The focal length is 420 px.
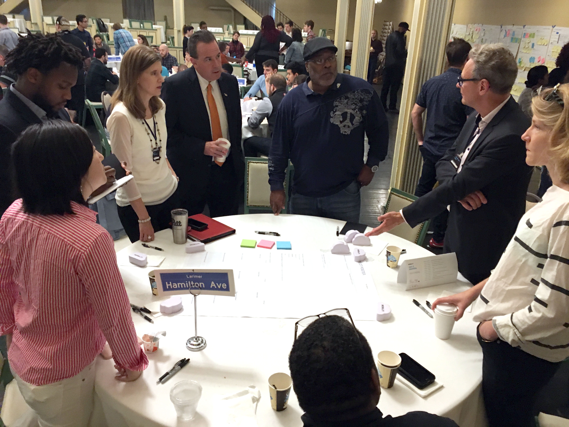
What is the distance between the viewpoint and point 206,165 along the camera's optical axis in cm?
275

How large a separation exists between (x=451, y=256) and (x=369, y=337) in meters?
0.57

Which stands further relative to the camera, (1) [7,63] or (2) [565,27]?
(2) [565,27]

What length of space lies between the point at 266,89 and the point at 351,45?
389 inches

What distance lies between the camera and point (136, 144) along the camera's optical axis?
6.87 feet

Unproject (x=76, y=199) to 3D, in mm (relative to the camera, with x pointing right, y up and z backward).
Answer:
(-596, 41, -1206)

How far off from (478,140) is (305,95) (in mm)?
1047

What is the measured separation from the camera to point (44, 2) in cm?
1638

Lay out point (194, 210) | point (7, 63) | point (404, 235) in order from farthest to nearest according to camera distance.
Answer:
1. point (194, 210)
2. point (404, 235)
3. point (7, 63)

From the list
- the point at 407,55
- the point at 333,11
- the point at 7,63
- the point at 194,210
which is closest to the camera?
the point at 7,63

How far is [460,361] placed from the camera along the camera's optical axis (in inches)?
54.1

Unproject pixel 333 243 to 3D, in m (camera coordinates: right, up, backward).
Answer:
(0.25, -0.15, -2.15)

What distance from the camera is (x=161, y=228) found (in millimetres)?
2414

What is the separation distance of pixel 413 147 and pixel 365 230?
195 cm

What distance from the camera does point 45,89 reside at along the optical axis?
179 cm

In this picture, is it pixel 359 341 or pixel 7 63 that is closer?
pixel 359 341

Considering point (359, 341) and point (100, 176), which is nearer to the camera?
point (359, 341)

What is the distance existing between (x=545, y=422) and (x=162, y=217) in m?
1.96

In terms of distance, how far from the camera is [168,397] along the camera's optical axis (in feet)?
3.95

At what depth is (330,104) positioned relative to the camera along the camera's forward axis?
96.5 inches

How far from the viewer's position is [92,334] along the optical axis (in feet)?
4.12

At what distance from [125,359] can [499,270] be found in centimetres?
114

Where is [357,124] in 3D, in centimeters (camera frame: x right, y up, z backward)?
(43, 52, -248)
